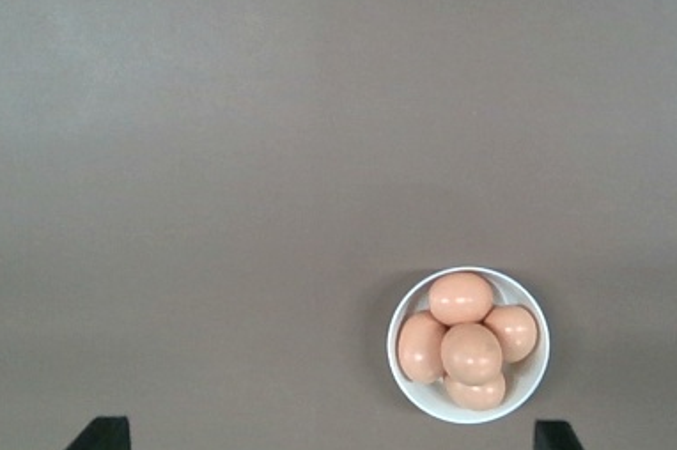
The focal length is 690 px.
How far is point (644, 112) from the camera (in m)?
0.529
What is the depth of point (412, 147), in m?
0.538
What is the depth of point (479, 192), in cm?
53.9
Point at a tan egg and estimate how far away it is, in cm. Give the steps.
Location: (511, 323)
Opposite edges: (501, 306), (527, 354)
Size in the image = √((527 - 501)² + (354 - 306)²) = 55 px
Actual size ≈ 3.9 cm
Distance = focal length × actual size / size in the image = 690 × 3.9 / 55 = 48.9 cm
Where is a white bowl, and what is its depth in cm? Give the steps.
Location: (523, 376)
Opposite edges: (387, 345), (548, 345)
Size in the image = 548 - 387 = 161 px
Actual size ≈ 12.0 cm
Distance = focal length × actual size / size in the image = 690 × 12.0 / 161 = 51.4 cm
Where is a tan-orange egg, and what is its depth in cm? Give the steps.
Location: (482, 395)
Opposite edges: (449, 393), (504, 391)
Size in the image = √((504 - 449)² + (393 - 391)²) = 55 px
Actual size ≈ 4.0 cm
Distance = focal length × actual size / size in the image = 690 × 4.0 / 55 = 50.2 cm
